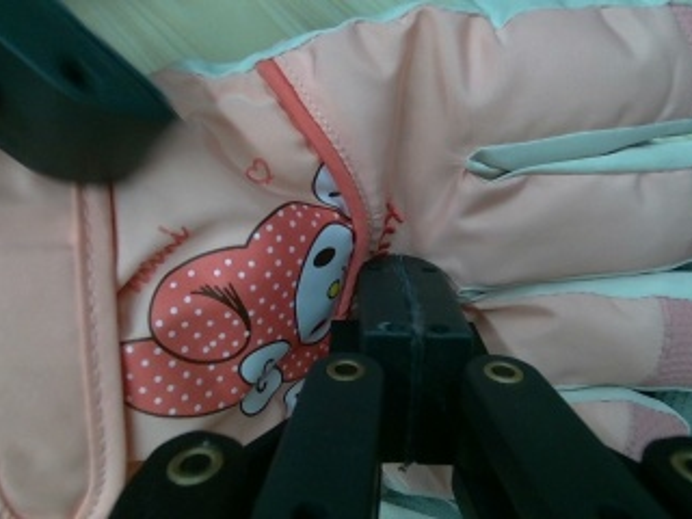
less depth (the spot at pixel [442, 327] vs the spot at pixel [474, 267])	The spot at pixel [442, 327].
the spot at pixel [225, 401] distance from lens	9.1cm.
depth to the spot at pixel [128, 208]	9.8cm.
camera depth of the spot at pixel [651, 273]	9.2cm.
